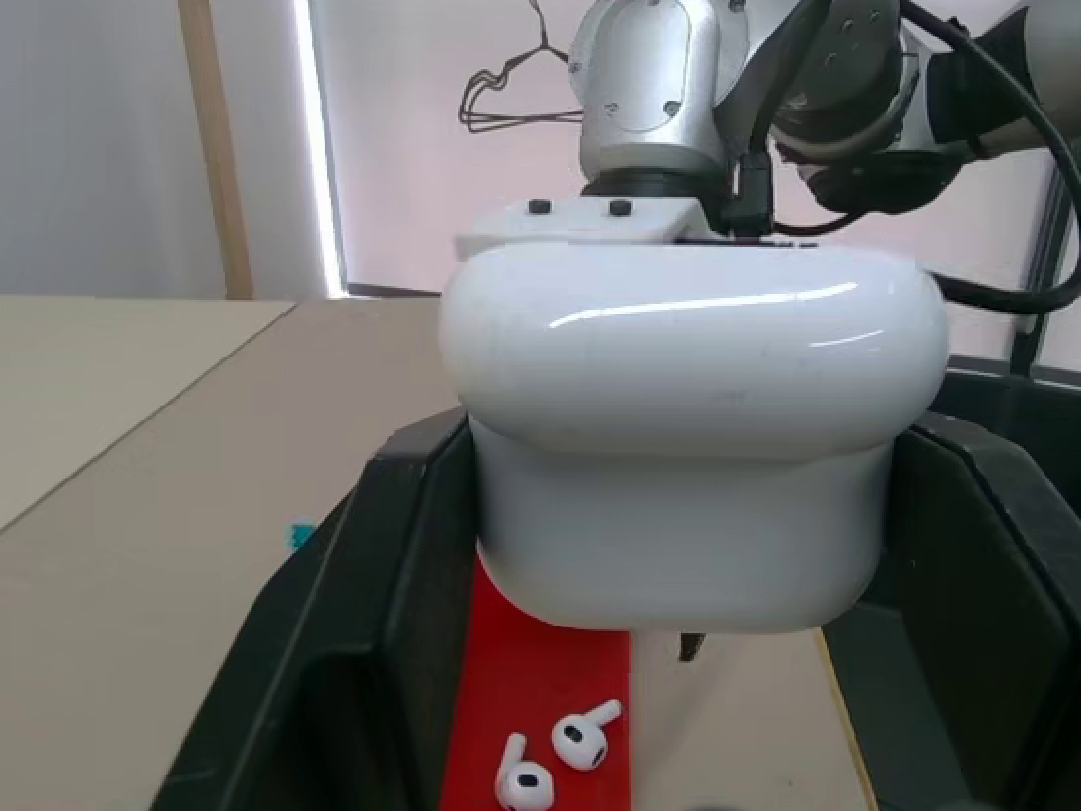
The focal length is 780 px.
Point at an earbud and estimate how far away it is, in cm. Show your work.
Position in the image: (580, 742)
Opposite edges: (583, 714), (600, 761)
Apparent size = √((600 - 583)² + (761 - 714)²) = 50 px
Actual size ≈ 1.5 cm
Depth = focal length · actual size / apparent size = 780 · 1.5 / 50 = 23.4 cm
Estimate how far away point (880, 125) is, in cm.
30.1
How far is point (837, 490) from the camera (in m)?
0.086
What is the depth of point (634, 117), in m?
0.236
